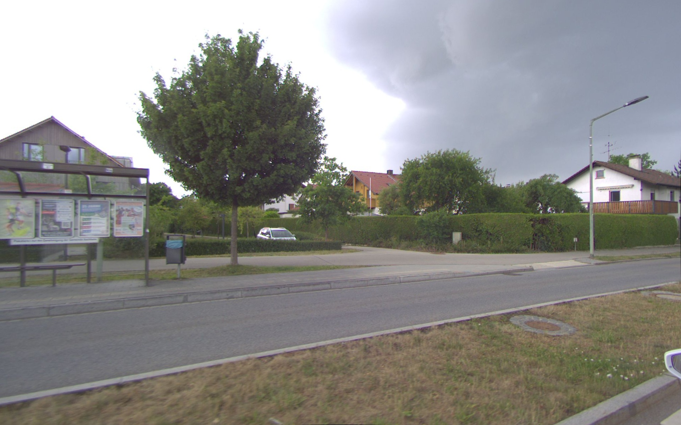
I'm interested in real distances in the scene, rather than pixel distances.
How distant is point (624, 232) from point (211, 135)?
25.3m

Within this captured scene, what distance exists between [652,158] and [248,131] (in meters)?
72.2

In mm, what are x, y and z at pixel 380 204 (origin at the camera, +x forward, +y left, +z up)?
(32998, -3483, 935)

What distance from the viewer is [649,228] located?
79.6 ft

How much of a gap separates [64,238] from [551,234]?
2045 cm

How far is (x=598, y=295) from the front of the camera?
6696mm

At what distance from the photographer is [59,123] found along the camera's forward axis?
29.5m

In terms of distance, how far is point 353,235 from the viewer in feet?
90.6

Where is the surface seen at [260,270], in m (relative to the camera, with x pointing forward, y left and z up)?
(10.19, 2.40, -1.55)

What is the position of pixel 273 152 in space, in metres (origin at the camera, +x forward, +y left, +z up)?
(9.38, 1.87, 1.62)

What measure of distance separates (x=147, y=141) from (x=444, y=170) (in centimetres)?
1809

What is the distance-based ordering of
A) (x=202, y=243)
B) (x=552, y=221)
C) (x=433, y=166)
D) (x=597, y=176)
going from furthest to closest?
(x=597, y=176), (x=433, y=166), (x=552, y=221), (x=202, y=243)

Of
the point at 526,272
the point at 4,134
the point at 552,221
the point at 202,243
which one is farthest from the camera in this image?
the point at 4,134

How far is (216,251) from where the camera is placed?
49.4 feet

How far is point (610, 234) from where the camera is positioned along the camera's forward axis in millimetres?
21535

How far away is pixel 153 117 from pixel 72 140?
92.9 ft

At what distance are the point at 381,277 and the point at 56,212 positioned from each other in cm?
795

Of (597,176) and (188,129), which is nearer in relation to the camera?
(188,129)

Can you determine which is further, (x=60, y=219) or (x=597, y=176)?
(x=597, y=176)

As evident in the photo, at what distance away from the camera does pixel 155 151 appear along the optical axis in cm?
984

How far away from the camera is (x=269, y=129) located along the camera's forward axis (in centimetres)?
897

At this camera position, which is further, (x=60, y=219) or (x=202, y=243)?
(x=202, y=243)

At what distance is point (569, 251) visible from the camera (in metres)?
17.5
